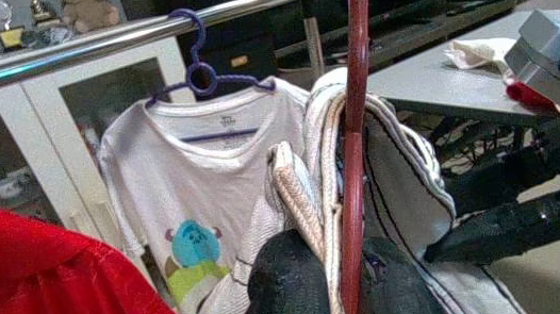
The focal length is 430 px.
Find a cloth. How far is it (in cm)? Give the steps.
Position in the image: (479, 52)
Edge pixels: (480, 39), (480, 66)
Apparent span = 66 - 39 = 27 px
Real span: about 5.0 cm
Depth = focal length * real span / apparent span = 430 * 5.0 / 27 = 79.6 cm
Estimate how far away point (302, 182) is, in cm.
8.9
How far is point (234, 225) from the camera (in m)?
0.69
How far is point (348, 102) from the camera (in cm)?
8.8
